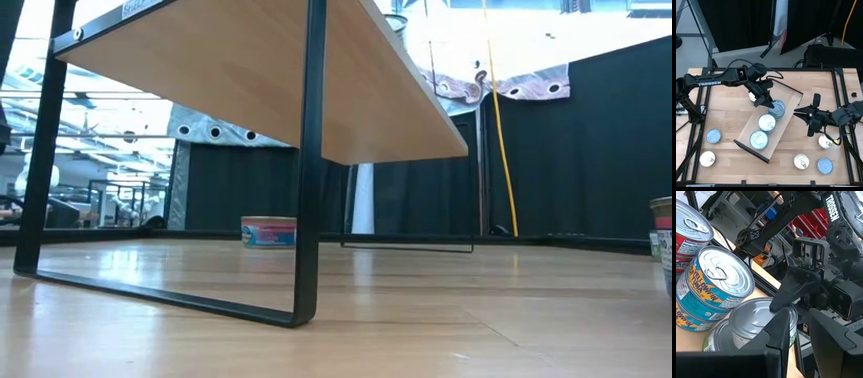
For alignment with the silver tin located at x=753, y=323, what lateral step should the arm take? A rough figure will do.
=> Left by 2 in.
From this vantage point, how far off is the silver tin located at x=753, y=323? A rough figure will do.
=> Approximately 8 in.
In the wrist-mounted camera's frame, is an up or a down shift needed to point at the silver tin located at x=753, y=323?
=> Down.
